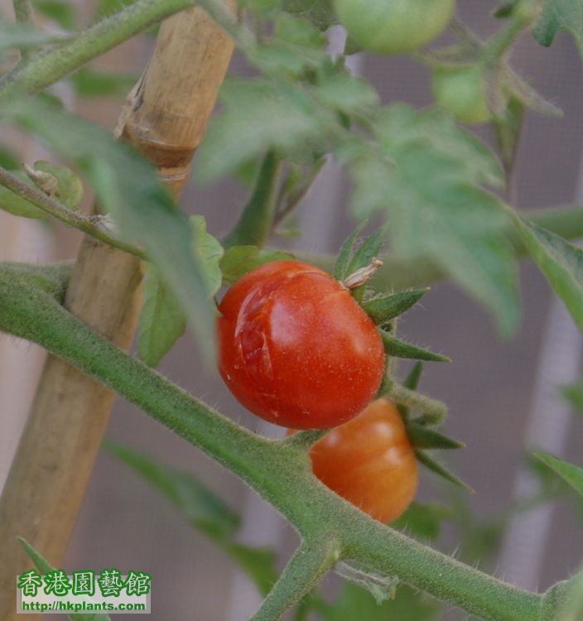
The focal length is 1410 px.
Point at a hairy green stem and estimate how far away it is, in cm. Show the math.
Location: (258, 207)
Edge pixels: (244, 243), (277, 155)
Span in the image = √((277 - 244)² + (243 - 155)²) = 94 px
True span ≈ 2.0 cm
Depth = focal length · true span / span in the image = 1410 · 2.0 / 94 = 30.0 cm
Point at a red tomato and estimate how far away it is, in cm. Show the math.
Location: (297, 347)
Edge pixels: (236, 282), (358, 411)
Span in the image = √((358 - 236)² + (411 - 282)²) = 178 px
True span ≈ 3.1 cm
Depth = focal length · true span / span in the image = 1410 · 3.1 / 178 = 24.6 cm
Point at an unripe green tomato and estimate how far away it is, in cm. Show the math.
Location: (462, 93)
Edge pixels: (439, 68), (487, 121)
Span in the image = √((487 - 439)² + (121 - 68)²) = 72 px
True span ≈ 1.2 cm
Depth = focal length · true span / span in the image = 1410 · 1.2 / 72 = 23.5 cm
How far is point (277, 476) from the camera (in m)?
0.250
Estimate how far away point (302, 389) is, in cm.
24.0
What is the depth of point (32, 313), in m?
0.254
